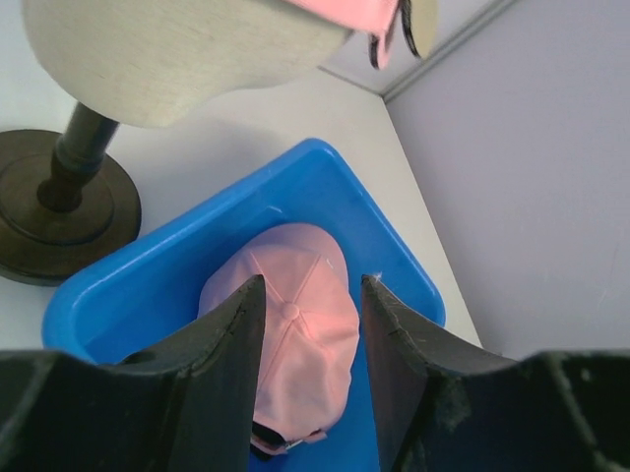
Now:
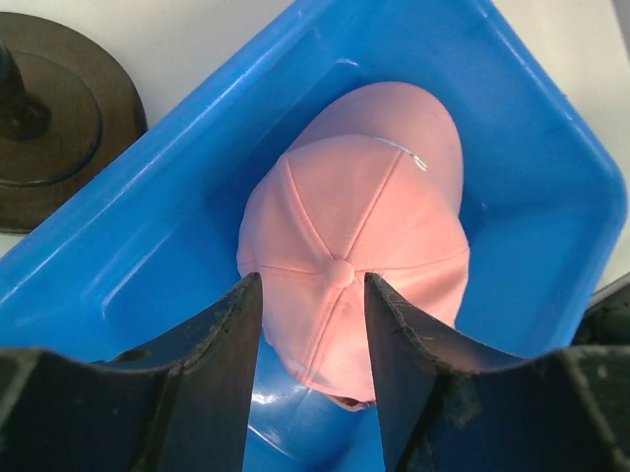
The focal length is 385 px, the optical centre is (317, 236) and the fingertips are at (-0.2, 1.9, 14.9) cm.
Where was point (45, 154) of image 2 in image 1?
[70, 225]
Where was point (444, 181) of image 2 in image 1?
[341, 277]
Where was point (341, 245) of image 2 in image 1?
[290, 296]
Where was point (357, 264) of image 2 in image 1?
[300, 307]
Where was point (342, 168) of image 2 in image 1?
[288, 257]
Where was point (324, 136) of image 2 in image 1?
[268, 243]
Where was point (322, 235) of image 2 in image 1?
[277, 290]
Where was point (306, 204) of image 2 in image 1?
[266, 273]
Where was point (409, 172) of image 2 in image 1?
[325, 265]
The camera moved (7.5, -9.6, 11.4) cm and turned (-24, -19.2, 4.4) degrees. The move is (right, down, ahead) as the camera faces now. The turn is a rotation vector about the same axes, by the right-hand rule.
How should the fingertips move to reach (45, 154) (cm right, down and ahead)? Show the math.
In image 1: (70, 225)
Lens distortion: small
Corrected for the turn = (70, 225) rotated by (24, 19.2, -4.4) degrees = (206, 79)
Shift in x = 206 - 45 = 161 px
Pixels from centre = 206 - 317 = -111 px
Depth = (focal length × move right - pixels from centre × move ahead) / shift = (385 × 7.5 - (-111) × 11.4) / 161 = (2887.5 - (-1265.4)) / 161 = 4152.9 / 161 = 25.8 cm
Right of the camera ≈ -18.5 cm
Down from the camera ≈ -5.6 cm
From the fingertips = (right, down, depth) - fingertips = (-18.5, -5.6, 25.8) - (-0.2, 1.9, 14.9) = (-18.3, -7.5, 10.9) cm
Between the fingers? no
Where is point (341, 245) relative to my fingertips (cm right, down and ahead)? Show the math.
In image 1: (290, 296)
Lens distortion: small
Corrected for the turn = (290, 296) rotated by (24, 19.2, -4.4) degrees = (423, 126)
Shift in y = 126 - 245 = -119 px
Pixels from centre = 126 - 236 = -110 px
Depth = (focal length × move down - pixels from centre × move ahead) / shift = (385 × (-9.6) - (-110) × 11.4) / (-119) = (-3696 - (-1254)) / (-119) = -2442 / (-119) = 20.5 cm
Right of the camera = (x - centre x) × depth / focal length = (341 - 317) × 20.5 / 385 = 1.3 cm
Down from the camera = (y - centre y) × depth / focal length = (245 - 236) × 20.5 / 385 = 0.5 cm
From the fingertips = (right, down, depth) - fingertips = (1.3, 0.5, 20.5) - (-0.2, 1.9, 14.9) = (1.5, -1.4, 5.6) cm
Between the fingers? no
